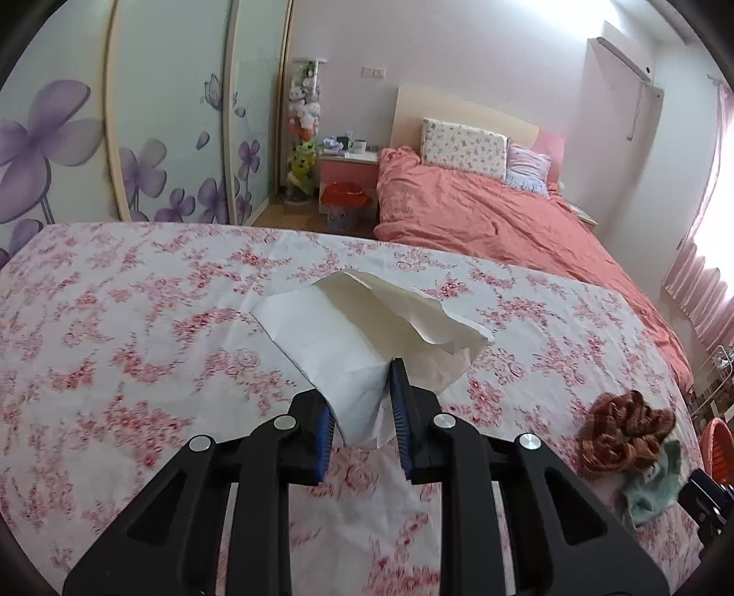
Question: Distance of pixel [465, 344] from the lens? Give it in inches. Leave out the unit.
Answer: 4.7

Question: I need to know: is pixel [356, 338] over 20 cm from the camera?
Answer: nope

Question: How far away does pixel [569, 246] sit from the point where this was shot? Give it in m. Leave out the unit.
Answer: 1.176

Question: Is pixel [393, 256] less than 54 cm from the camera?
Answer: yep

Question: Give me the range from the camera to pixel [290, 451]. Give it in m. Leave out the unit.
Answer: 0.068

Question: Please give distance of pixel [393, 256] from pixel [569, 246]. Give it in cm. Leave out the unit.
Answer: 136.1

